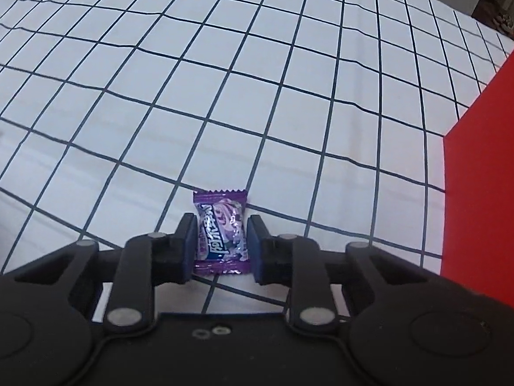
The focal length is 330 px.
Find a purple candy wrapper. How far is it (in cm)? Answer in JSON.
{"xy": [223, 252], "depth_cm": 14.7}
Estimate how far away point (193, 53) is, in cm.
24.1
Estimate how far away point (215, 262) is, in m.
0.15
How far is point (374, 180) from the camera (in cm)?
18.9
